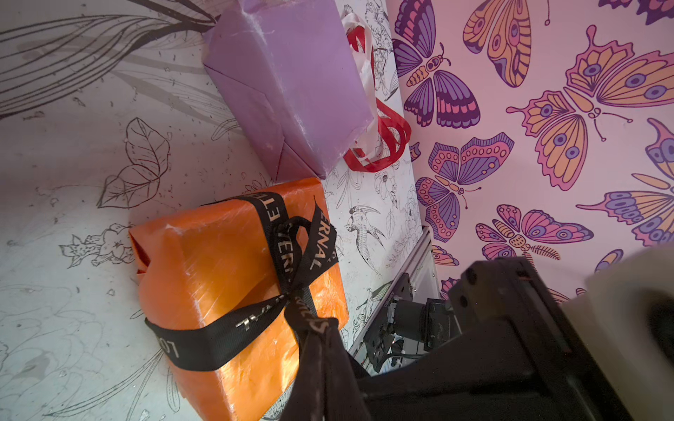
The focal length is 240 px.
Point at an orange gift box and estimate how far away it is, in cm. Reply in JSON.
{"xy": [218, 274], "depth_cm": 13.8}
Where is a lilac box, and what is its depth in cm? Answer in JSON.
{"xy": [292, 84], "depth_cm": 19.6}
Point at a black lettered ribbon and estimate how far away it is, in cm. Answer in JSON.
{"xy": [292, 255], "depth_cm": 17.3}
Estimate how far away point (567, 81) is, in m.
0.44
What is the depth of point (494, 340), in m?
0.10
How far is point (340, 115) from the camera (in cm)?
24.2
